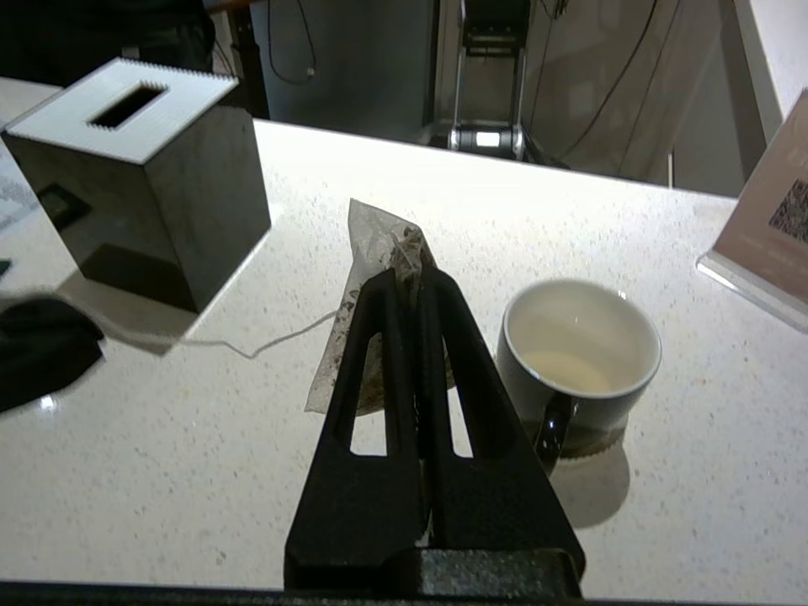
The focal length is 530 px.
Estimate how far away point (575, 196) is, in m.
0.544
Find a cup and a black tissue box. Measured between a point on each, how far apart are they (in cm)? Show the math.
Cup: pixel (580, 354), depth ≈ 33.5 cm
Black tissue box: pixel (143, 178), depth ≈ 36.4 cm
Offset in the image plane ≈ 31.1 cm
Depth offset = 36.4 − 33.5 = 2.9 cm
Straight-line distance = √(offset in the image plane² + depth offset²) = √(31.1² + 2.9²) = 31.2 cm
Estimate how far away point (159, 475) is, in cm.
37.6
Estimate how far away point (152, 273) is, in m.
0.450
